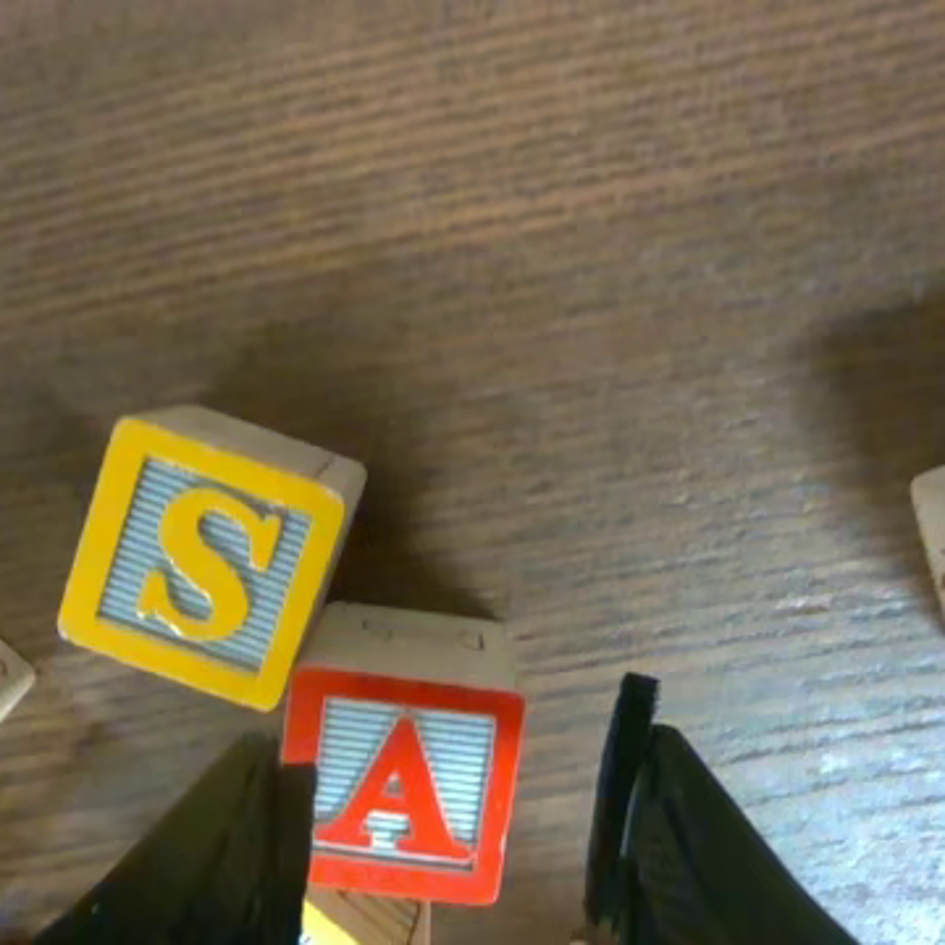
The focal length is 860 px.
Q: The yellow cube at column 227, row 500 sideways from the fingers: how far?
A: Left by 0.022m
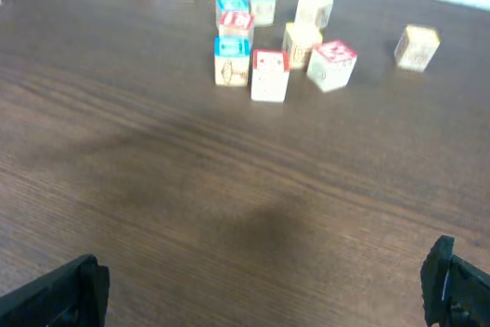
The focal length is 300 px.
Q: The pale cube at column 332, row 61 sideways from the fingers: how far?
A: Right by 0.071m
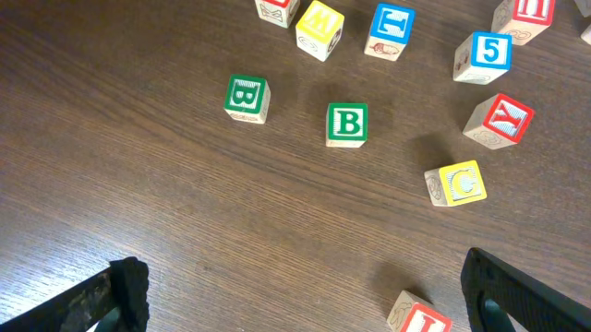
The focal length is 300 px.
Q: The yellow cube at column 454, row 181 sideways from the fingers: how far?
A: Right by 0.120m
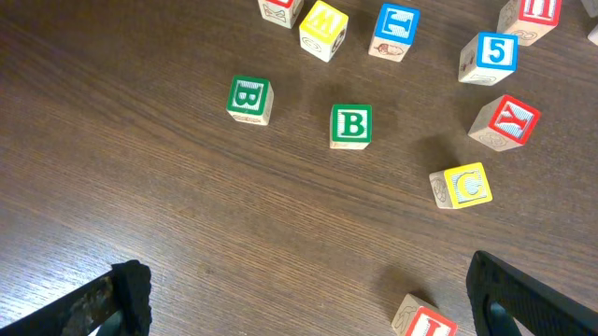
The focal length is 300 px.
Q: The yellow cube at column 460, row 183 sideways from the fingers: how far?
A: Right by 0.120m
